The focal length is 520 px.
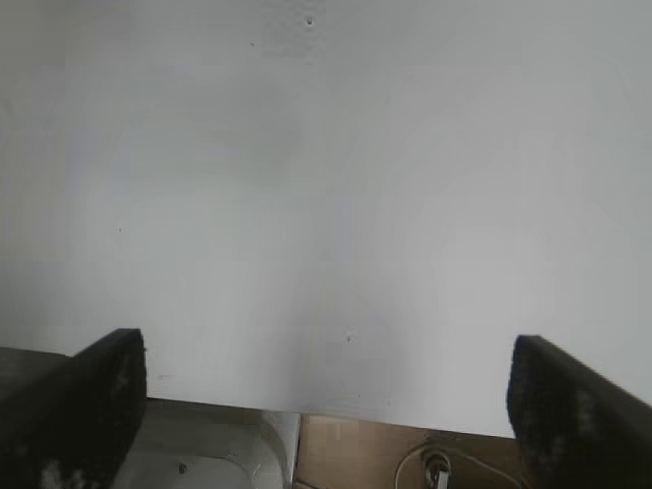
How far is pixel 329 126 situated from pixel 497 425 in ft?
0.721

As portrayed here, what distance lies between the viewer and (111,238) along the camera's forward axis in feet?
1.092

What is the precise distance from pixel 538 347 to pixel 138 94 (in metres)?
0.287

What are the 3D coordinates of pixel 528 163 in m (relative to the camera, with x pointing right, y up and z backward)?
(0.122, 0.043, -0.322)

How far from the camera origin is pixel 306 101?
0.321 m

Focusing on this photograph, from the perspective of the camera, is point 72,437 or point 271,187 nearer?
point 72,437

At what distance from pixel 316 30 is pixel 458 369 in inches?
9.02

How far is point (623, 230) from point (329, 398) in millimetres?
212

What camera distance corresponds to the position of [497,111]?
319 millimetres

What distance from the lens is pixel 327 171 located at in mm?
326

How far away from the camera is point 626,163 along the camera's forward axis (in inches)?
12.60

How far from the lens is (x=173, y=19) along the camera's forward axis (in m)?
0.315

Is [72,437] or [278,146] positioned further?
[278,146]

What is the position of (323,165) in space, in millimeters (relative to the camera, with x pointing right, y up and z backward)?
(-4, 42, -325)

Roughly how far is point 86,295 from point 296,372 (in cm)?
14.4

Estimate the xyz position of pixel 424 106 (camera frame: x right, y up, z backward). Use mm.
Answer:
(58, 77, -319)

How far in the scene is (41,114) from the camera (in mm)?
324

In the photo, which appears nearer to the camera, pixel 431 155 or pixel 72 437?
pixel 72 437

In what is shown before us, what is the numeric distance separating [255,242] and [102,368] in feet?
0.766

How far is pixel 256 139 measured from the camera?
1.064 feet

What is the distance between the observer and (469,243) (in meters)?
0.328
